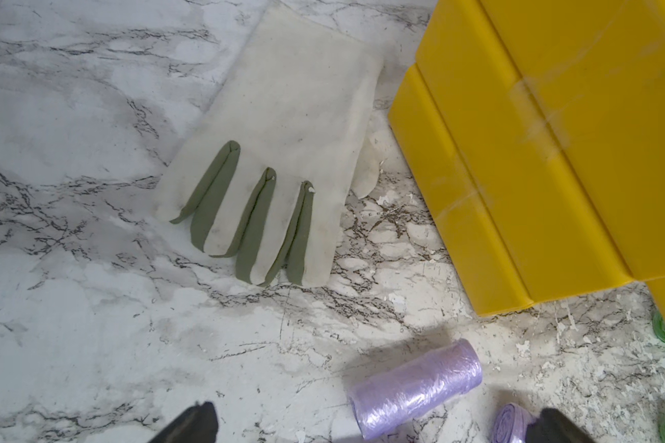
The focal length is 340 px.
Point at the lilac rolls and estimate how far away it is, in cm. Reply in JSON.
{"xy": [416, 387], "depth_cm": 24.7}
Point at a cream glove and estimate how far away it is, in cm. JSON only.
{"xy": [283, 142], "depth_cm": 30.7}
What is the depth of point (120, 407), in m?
0.228
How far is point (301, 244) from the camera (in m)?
0.282
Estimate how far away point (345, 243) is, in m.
0.301
